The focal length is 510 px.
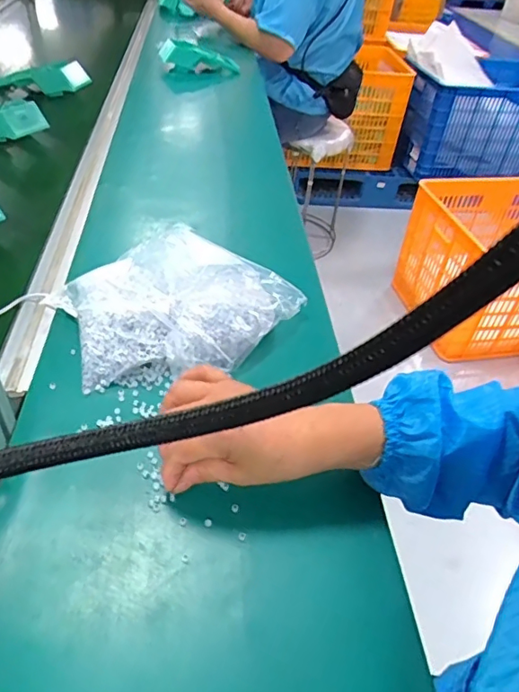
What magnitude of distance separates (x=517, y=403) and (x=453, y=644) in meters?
0.258

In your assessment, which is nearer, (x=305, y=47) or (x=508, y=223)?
(x=305, y=47)

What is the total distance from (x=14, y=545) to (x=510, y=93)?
2490 mm

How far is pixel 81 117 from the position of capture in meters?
1.076

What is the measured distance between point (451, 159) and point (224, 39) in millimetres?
1249

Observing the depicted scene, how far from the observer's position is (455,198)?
5.858 feet

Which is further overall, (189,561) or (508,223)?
(508,223)

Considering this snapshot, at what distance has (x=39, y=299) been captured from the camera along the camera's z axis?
1.825 feet

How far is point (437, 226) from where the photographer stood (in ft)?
5.433

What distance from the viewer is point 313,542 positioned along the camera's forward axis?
0.388m

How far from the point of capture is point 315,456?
37.4 centimetres

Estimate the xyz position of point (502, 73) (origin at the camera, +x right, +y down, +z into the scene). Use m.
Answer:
(1.114, -1.250, 2.361)

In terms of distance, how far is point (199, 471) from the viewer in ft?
1.276

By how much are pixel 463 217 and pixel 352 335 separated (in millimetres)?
603

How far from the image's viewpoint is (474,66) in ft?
7.920

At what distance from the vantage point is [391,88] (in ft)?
7.045

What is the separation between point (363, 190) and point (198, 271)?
6.885 ft

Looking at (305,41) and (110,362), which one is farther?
(305,41)

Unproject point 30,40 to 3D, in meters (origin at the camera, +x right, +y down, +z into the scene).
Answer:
(-0.833, -1.107, 1.868)

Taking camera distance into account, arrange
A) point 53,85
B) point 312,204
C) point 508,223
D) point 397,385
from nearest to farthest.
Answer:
point 397,385 → point 53,85 → point 508,223 → point 312,204

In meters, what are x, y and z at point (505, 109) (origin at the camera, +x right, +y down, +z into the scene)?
(1.040, -0.999, 2.172)

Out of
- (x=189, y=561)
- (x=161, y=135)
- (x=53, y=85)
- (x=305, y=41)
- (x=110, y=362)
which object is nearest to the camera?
(x=189, y=561)

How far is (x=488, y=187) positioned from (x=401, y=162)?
716 millimetres
